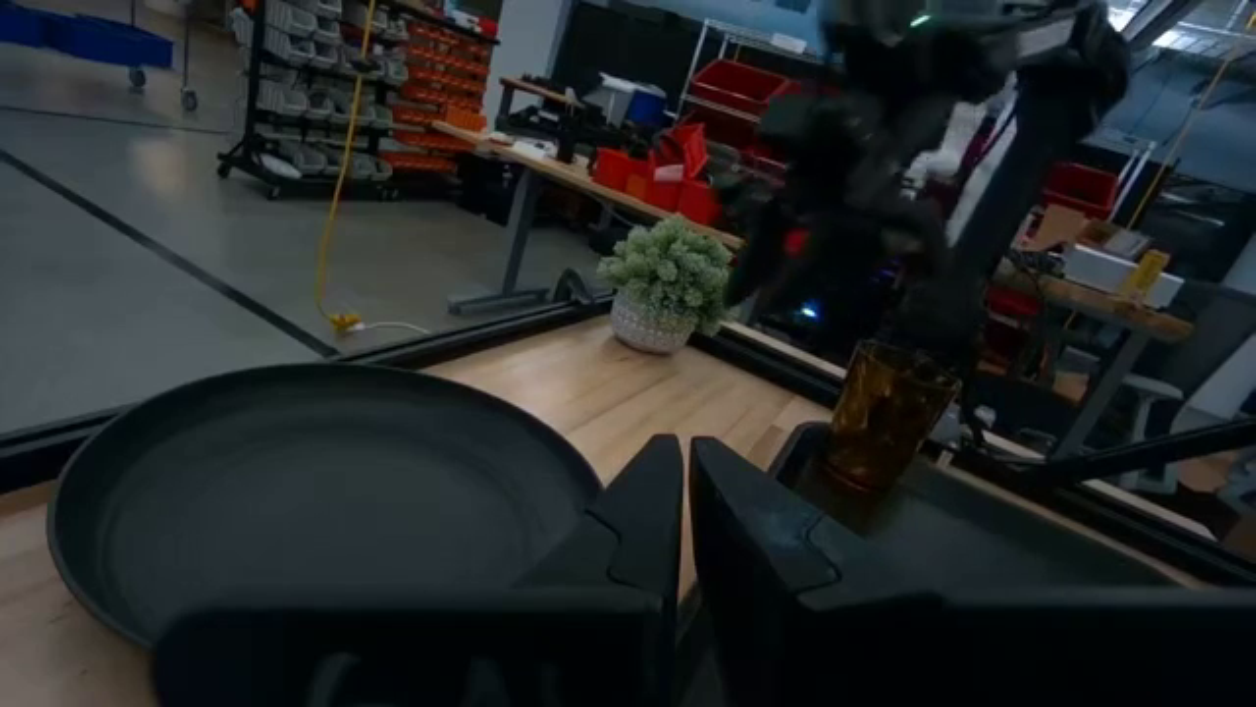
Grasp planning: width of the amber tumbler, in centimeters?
7.3
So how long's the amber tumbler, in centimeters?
12.6
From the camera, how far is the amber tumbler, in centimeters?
50.9
